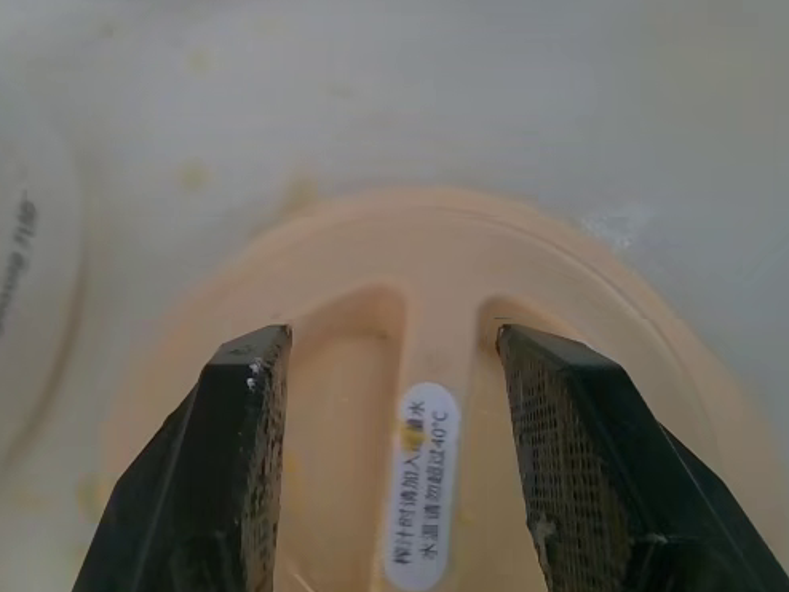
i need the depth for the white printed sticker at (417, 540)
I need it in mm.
116
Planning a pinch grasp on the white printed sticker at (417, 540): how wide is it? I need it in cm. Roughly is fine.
1
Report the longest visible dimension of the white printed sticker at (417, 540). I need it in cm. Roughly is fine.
4
